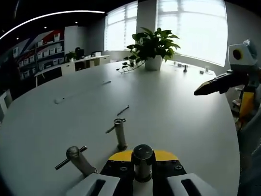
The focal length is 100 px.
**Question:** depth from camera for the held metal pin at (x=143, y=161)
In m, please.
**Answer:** approximately 0.084 m

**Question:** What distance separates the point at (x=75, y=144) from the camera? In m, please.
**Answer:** approximately 0.175 m

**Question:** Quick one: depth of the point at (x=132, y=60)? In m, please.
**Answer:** approximately 0.722 m

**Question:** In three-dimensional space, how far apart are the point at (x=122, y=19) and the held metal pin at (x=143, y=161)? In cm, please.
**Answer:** approximately 405.4 cm

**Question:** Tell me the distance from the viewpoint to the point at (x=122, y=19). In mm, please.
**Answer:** approximately 2883 mm

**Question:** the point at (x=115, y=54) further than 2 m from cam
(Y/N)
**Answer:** Y

